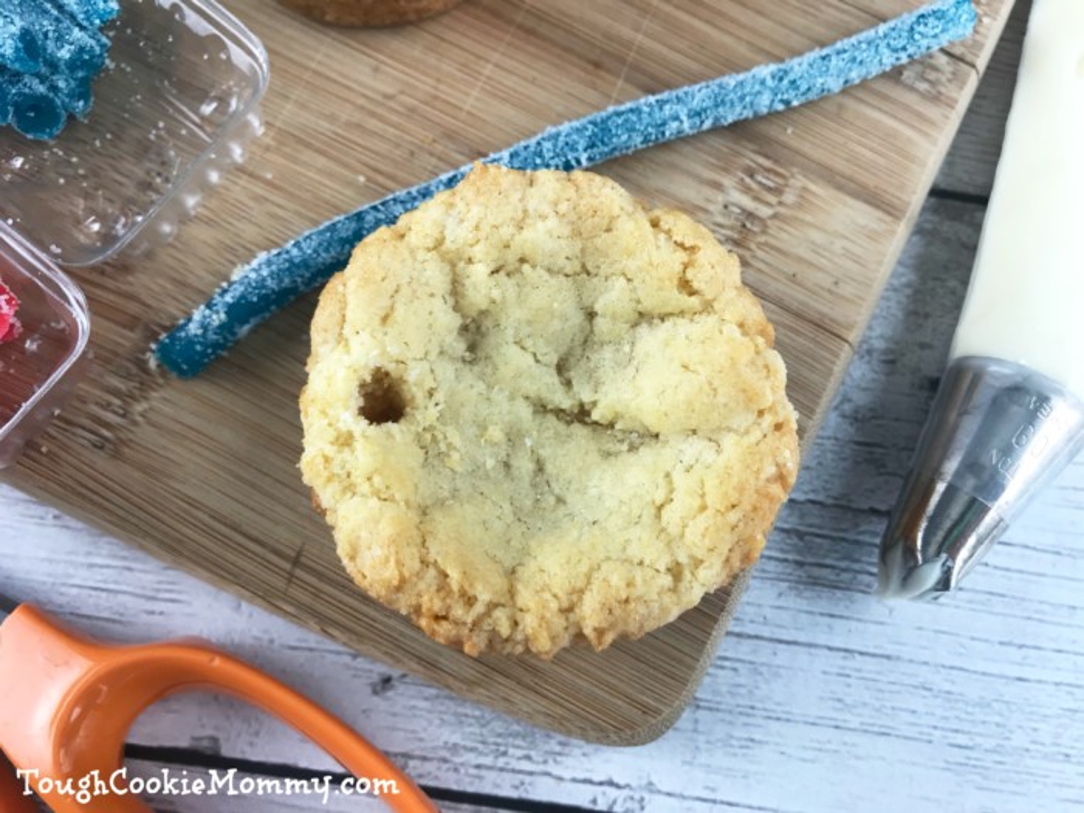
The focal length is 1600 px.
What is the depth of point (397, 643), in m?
0.254
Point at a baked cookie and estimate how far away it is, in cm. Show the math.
Pixel: (542, 412)
Edges: (310, 356), (793, 477)
Size in pixels = √((793 - 310)² + (477 - 356)²) = 498 px
Physical size ≈ 7.1 cm
Depth = focal length × physical size / size in pixels = 1600 × 7.1 / 498 = 22.8 cm
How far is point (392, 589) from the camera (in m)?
0.222
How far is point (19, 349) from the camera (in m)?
0.258
